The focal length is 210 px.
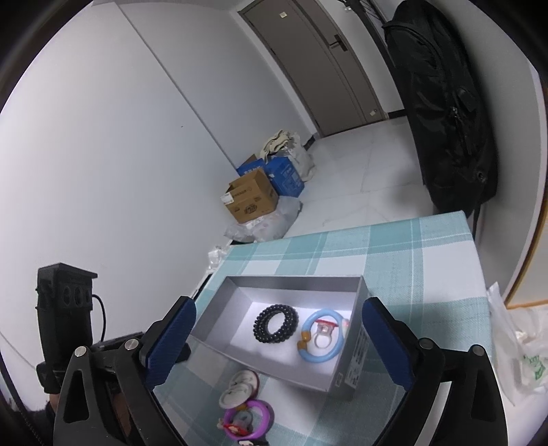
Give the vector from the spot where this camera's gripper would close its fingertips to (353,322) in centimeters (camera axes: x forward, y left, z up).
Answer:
(0.9, -5.2, -2.4)

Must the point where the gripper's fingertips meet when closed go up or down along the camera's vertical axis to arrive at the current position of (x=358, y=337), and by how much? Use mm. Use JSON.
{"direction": "down", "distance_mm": 40}

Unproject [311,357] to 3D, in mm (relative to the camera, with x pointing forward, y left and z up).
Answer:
(181, -30, -116)

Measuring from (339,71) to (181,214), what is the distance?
2059mm

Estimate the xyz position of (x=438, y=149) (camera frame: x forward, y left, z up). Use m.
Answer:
(0.271, -0.281, 0.158)

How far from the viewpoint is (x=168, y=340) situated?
0.072 metres

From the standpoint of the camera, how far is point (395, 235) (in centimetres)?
24.6

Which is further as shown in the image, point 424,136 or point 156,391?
point 424,136

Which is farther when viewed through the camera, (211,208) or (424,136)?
(211,208)

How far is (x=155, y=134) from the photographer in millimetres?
912

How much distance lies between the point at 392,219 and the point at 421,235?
27.50 inches

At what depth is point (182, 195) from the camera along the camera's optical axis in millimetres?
1063

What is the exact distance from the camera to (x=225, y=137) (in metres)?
1.315

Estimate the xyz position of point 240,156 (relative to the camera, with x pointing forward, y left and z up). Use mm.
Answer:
(1421, 281, 586)

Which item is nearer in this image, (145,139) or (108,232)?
(108,232)

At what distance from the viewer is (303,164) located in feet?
5.037

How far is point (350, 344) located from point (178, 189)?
1146 millimetres

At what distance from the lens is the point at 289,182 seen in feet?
4.509

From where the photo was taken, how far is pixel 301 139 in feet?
6.994

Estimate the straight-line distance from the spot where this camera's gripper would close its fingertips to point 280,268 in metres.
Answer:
0.195

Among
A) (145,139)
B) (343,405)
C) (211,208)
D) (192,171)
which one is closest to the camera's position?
(343,405)

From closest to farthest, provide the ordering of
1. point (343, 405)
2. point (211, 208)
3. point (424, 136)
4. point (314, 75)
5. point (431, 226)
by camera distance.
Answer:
point (343, 405)
point (431, 226)
point (424, 136)
point (211, 208)
point (314, 75)

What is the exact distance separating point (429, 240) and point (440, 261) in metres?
0.037

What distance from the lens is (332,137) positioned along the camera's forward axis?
2.173m

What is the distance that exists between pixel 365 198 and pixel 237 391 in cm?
107.4

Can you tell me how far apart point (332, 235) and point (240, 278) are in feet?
0.501

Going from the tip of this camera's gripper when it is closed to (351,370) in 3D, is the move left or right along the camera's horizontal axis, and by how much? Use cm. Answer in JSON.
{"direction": "right", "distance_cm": 5.4}
